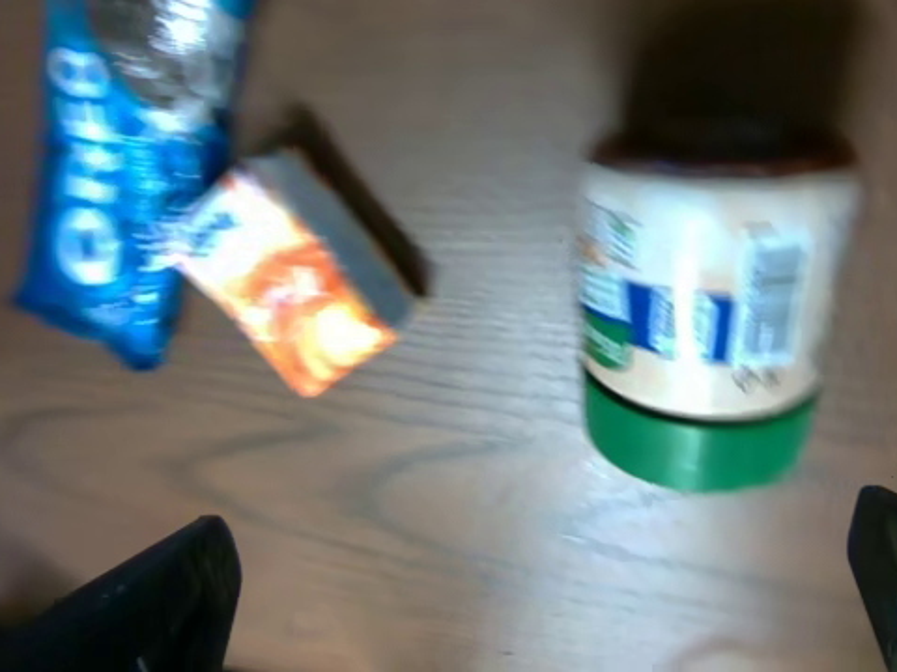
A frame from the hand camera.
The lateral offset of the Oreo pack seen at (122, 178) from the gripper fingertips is 14 cm left.
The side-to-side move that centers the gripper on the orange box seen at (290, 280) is 8 cm left.
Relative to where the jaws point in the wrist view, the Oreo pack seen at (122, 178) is 3 cm up.
